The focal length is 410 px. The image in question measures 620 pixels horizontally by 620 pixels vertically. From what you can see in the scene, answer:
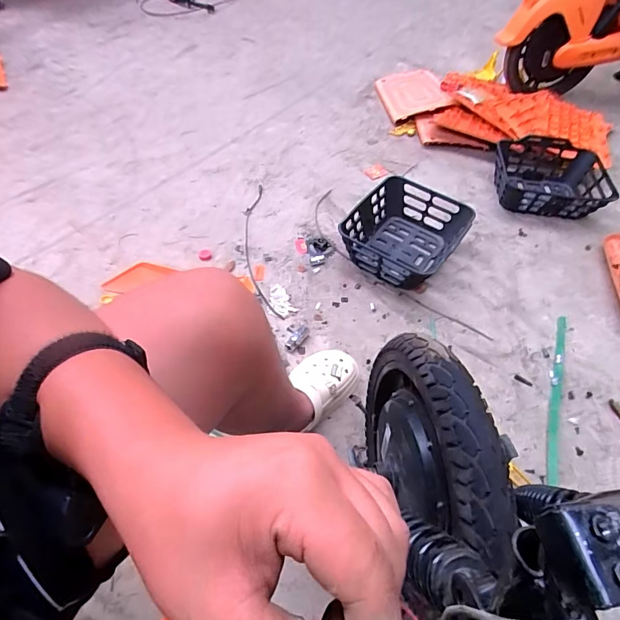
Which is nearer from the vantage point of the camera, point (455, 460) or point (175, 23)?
point (455, 460)

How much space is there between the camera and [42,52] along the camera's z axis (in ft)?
5.739

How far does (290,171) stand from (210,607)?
142.8 centimetres

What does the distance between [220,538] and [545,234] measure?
147.6 centimetres

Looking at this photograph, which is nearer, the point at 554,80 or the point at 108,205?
the point at 108,205

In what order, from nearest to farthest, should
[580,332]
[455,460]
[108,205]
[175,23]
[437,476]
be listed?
[455,460], [437,476], [580,332], [108,205], [175,23]

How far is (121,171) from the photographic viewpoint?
1.295m

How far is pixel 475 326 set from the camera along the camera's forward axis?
107.1 cm

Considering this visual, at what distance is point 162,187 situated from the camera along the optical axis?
1296 mm

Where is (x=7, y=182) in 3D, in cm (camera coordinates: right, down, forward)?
(-97.6, -41.2, 132.1)

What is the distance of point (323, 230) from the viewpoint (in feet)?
4.106

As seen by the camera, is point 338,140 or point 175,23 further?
point 175,23

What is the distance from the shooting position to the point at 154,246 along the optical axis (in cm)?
119.1

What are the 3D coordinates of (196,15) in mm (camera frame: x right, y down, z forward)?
(-566, -1477, 2053)

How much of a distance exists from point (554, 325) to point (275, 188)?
36.33 inches

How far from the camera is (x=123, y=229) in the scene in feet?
3.851

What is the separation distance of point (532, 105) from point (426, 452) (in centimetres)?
174.4

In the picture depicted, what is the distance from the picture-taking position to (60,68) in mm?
1685

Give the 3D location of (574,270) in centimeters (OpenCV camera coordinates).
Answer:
(79.5, -11.9, 123.2)

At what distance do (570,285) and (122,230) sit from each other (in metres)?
1.299

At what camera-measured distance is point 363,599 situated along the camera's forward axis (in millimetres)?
132

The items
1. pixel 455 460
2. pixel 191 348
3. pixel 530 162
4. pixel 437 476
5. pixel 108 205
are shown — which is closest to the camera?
pixel 191 348

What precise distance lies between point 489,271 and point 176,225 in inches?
36.97
